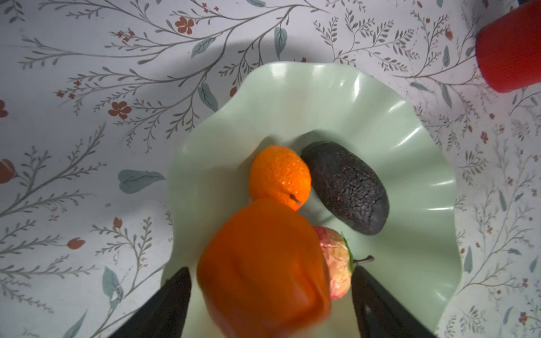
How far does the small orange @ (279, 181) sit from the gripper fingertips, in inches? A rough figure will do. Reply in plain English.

2 in in a straight line.

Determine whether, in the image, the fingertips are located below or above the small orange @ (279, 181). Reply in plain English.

The fingertips appear below the small orange @ (279, 181) in the image.

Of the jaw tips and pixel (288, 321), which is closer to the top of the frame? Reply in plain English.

The jaw tips are nearer the top of the frame than pixel (288, 321).

